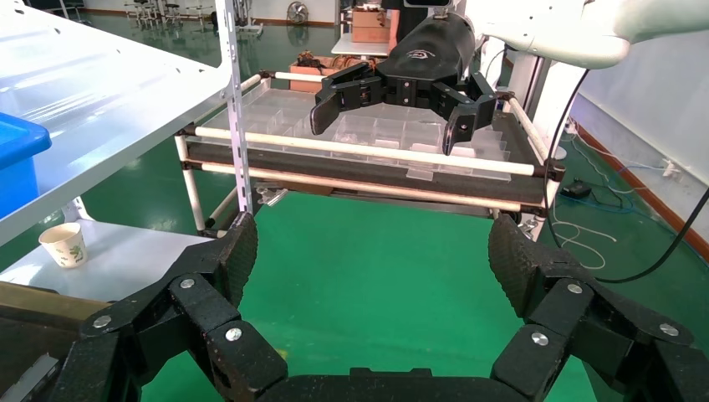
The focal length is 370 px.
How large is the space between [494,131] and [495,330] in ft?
2.70

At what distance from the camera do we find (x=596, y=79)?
10.048 ft

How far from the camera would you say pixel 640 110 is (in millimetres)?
2512

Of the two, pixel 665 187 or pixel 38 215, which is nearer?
pixel 38 215

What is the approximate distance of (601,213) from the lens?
2.24 m

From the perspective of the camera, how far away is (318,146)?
3.321 feet

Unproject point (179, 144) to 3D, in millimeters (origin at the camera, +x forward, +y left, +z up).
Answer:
(1110, 539, 187)

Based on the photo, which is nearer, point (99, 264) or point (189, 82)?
point (189, 82)

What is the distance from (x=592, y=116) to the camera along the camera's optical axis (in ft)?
10.04

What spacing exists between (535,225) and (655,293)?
4.045 ft

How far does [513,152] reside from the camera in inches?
42.57

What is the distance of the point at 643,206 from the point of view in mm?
2332

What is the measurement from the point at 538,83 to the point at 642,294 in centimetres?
113.0

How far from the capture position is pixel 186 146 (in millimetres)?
1117

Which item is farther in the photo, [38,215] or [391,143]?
[391,143]

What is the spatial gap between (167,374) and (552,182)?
0.92 meters

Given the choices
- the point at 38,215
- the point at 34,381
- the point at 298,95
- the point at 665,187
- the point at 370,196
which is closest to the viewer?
the point at 38,215

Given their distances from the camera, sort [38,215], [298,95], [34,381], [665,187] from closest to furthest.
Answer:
[38,215], [34,381], [298,95], [665,187]

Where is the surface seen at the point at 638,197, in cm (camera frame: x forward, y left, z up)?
(241.9, -190.0, 5.5)

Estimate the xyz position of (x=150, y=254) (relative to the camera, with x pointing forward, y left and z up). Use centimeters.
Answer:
(84.6, 48.0, -11.4)

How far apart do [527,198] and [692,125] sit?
1932mm

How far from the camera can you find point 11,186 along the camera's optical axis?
298 millimetres

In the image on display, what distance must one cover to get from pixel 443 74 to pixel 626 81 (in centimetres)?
317.6
